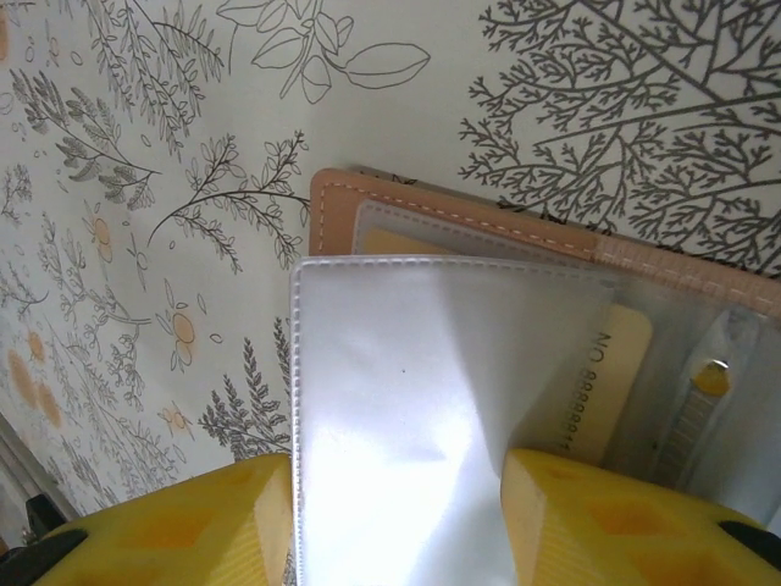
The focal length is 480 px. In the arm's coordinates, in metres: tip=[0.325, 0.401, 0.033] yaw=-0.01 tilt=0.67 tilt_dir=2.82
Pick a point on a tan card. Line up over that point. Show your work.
Tan card: at (616, 359)
Spot straight below the gripper: (400, 474)
Gap right in the image ≈ 0.034 m
Gap up in the image ≈ 0.025 m
Image right, in the arm's axes = (cos(yaw), sin(yaw)) = (cos(-0.01), sin(-0.01)) = (1.000, -0.010)
Image up, in the arm's axes = (-sin(yaw), cos(yaw)) = (0.010, 1.000)
Move = gap right × image right + gap up × image up = 0.034 × (1.000, -0.010) + 0.025 × (0.010, 1.000) = (0.034, 0.025) m
New position = tip + move = (0.325, 0.401) + (0.034, 0.025) = (0.359, 0.426) m
Length of the move = √(0.034² + 0.025²) = 0.042 m
Lined up before the move (within 0.02 m)? 0.042 ≥ 0.02, so no
